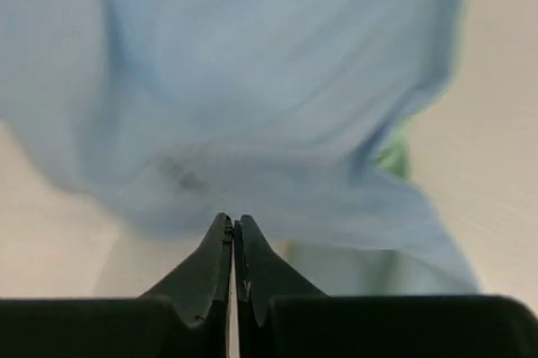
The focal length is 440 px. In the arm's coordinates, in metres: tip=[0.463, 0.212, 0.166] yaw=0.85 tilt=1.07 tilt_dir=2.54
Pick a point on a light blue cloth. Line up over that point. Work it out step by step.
Light blue cloth: at (197, 49)
Where the gripper would land: (277, 236)
Error right in the image ≈ -0.047 m
Error up in the image ≈ 0.117 m
Image right, in the arm's axes = (cos(yaw), sin(yaw)) = (cos(0.85), sin(0.85)) = (0.660, 0.751)
Image up, in the arm's axes = (-sin(yaw), cos(yaw)) = (-0.751, 0.660)
Move = error right × image right + error up × image up = -0.047 × (0.660, 0.751) + 0.117 × (-0.751, 0.660) = (-0.119, 0.042) m
New position = tip + move = (0.463, 0.212) + (-0.119, 0.042) = (0.344, 0.254) m
Distance to move = √((-0.119)² + 0.042²) = 0.126 m
Lined up before the move (within 0.02 m)? 0.126 ≥ 0.02, so no
